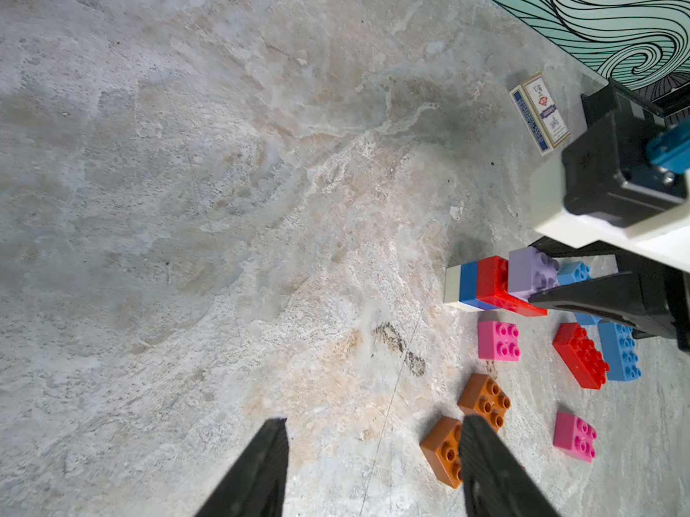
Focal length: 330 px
Someone facing the camera is told to glance toward the orange brick at 484,401. With 12 o'clock straight ahead, should they glance nearer 9 o'clock or 3 o'clock? Format: JSON
Answer:
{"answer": "9 o'clock"}
If the photo were rotated a quarter turn counterclockwise, would the lilac brick at 533,266 end up nearer the bottom or top? Format: JSON
Answer:
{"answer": "top"}
If a hook dragged the lilac brick at 533,266 horizontally until it lined up with the picture's centre, would it move right or left? Format: JSON
Answer:
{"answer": "left"}
